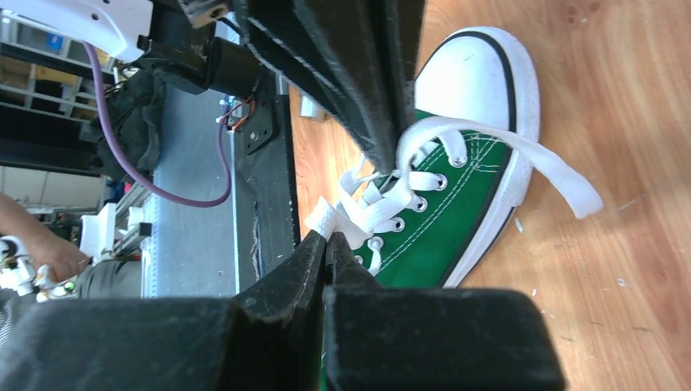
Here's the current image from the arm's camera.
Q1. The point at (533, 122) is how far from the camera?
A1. Roughly 185 mm.

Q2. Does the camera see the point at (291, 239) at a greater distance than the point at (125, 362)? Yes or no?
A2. Yes.

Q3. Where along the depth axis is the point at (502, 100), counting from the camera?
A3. Roughly 184 mm.

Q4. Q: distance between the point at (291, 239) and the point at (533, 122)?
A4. Roughly 258 mm.

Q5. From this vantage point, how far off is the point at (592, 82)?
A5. Roughly 185 mm.

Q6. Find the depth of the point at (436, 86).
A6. Roughly 206 mm.

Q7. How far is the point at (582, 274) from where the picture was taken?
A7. Roughly 179 mm.

